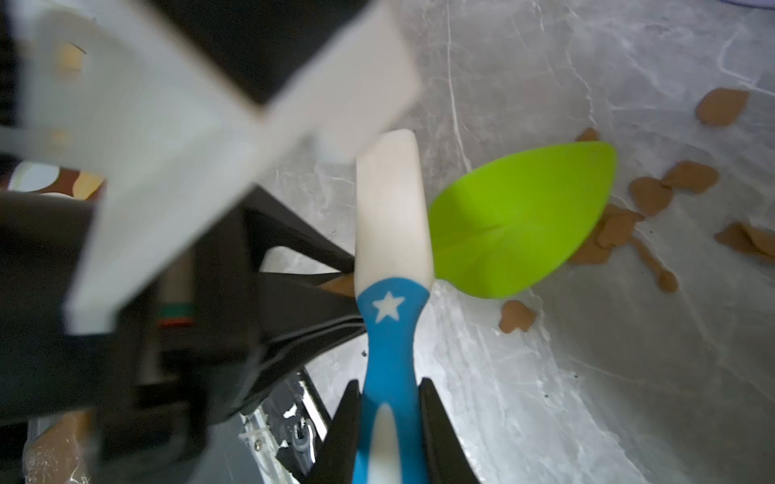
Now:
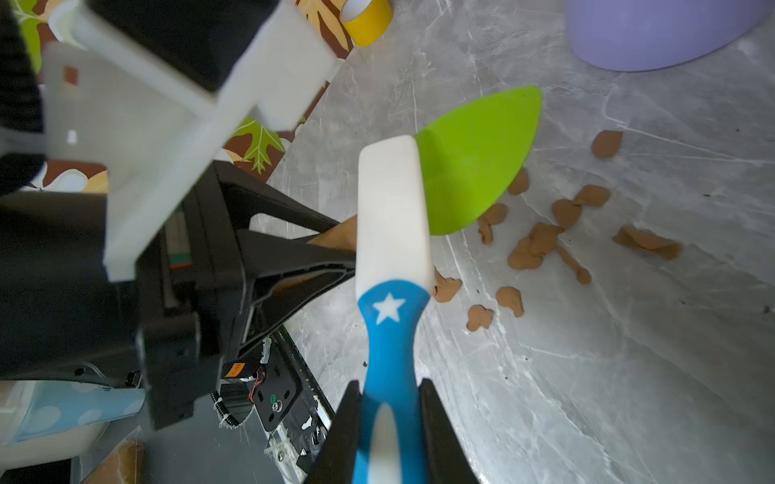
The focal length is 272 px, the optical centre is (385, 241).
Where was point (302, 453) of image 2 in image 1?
[282, 444]
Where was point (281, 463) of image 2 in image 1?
[258, 453]
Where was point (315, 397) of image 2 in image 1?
[301, 383]
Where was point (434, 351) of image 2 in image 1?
[453, 350]
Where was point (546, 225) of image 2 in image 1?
[619, 209]
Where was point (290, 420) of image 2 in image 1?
[270, 406]
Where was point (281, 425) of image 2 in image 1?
[260, 409]
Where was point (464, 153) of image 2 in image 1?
moved
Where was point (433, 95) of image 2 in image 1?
[474, 25]
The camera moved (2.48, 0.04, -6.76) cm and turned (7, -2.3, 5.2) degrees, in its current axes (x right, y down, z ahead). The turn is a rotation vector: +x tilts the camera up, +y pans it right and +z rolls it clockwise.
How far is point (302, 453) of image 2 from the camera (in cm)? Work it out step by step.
Same point in image 1: (282, 444)
Lens distortion: small, but non-square pixels can throw off triangulation
Depth by eye ≈ 32.4 cm
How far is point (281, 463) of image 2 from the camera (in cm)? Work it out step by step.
Same point in image 1: (258, 453)
Lens distortion: small, but non-square pixels can throw off triangulation
Depth by eye ≈ 33.0 cm
